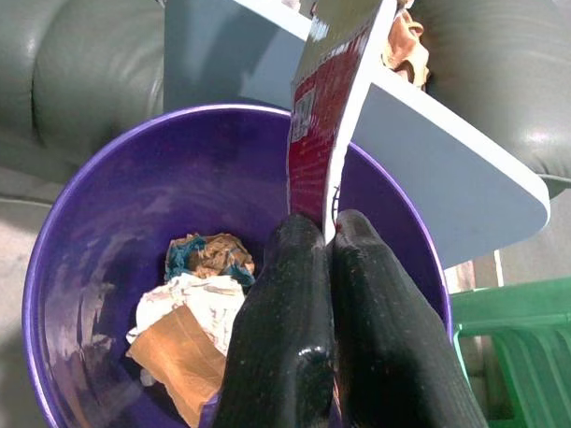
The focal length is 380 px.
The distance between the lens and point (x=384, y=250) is 3 in.
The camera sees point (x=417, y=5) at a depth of 29 in.
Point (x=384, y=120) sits 12 in from the camera.
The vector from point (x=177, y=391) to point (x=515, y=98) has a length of 23 in.
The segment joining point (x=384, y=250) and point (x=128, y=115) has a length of 18 in.
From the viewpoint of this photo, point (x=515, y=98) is 21 in away.
